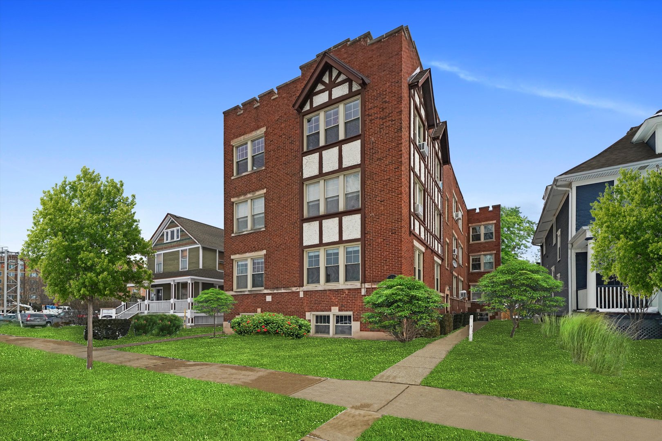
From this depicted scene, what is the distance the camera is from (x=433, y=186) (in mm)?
24266

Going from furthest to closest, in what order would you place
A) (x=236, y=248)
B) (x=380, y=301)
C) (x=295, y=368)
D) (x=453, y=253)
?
(x=453, y=253)
(x=236, y=248)
(x=380, y=301)
(x=295, y=368)

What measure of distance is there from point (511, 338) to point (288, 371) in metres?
9.55

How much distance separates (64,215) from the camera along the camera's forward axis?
2023cm

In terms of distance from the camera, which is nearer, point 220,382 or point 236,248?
point 220,382

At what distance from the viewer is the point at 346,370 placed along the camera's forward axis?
10016 mm

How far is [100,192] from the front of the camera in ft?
71.0

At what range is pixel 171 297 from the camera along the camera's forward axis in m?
34.8

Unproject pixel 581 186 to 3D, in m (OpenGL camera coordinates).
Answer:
(12.41, 1.67, -20.75)

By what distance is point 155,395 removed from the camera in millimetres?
7773

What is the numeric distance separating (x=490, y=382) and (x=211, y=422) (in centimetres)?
536

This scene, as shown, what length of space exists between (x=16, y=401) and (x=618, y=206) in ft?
50.7

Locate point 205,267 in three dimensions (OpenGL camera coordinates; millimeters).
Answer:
(-10424, -3888, -34750)

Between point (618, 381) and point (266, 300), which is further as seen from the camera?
point (266, 300)

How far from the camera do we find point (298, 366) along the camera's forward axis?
10727 mm

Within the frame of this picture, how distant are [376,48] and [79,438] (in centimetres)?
1747

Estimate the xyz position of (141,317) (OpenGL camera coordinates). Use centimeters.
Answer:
(-929, -478, -2050)

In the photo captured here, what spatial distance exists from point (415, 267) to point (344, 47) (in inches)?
420

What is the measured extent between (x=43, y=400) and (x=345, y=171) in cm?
1371

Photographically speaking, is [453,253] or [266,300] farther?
[453,253]

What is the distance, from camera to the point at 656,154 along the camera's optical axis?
19.3 meters

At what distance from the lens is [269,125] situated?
21.9m

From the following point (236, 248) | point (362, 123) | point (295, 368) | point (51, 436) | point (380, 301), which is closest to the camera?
point (51, 436)
